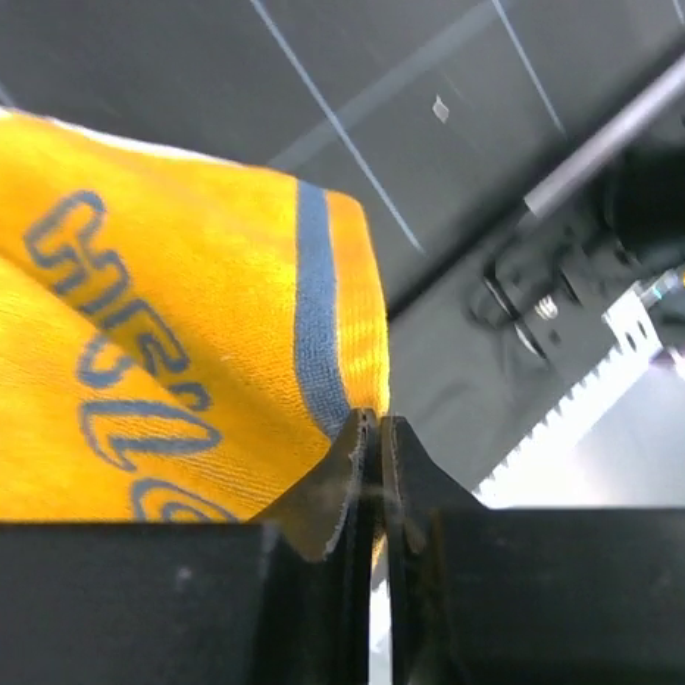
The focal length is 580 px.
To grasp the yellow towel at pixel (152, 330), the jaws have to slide left.
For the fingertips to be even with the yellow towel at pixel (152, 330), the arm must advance 1.2 inches.
